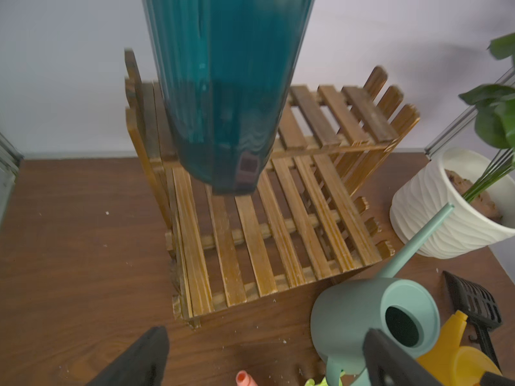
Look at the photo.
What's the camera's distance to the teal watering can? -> The teal watering can sits about 29.6 centimeters away.
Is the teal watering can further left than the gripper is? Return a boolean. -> False
